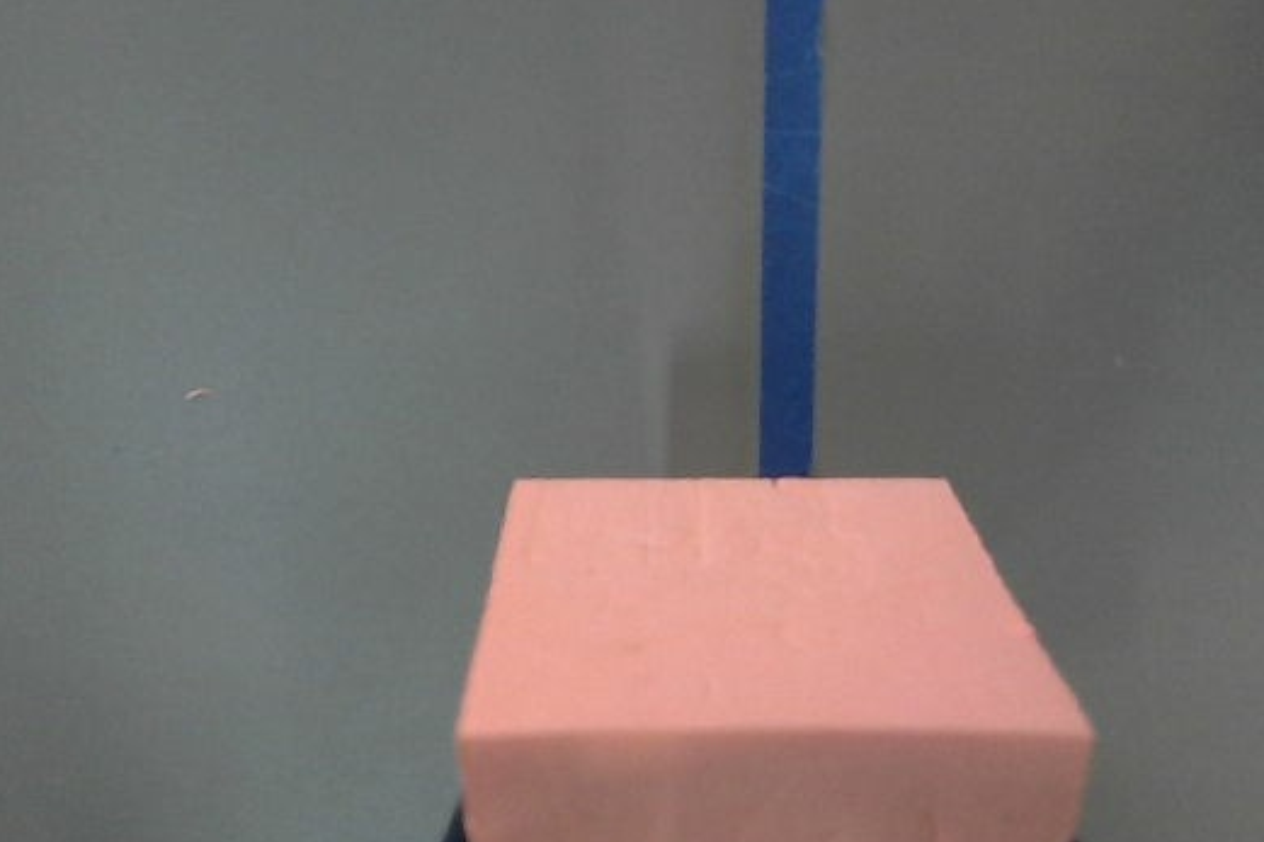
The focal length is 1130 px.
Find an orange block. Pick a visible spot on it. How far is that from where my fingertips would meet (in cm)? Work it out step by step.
Where the fingertips would meet: at (736, 795), depth ≈ 16.0 cm
Orange block: at (775, 731), depth ≈ 10.4 cm
Forward = object depth - fingertip depth = 10.4 - 16.0 = -5.6 cm
Right of the fingertips ≈ -0.1 cm
Down from the fingertips ≈ -2.6 cm
Total distance = √(forward² + right² + down²) = √((-5.6)² + (-0.1)² + (-2.6)²) = 6.2 cm
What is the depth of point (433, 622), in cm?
21.8
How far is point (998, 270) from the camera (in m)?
0.197
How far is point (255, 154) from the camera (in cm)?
20.1
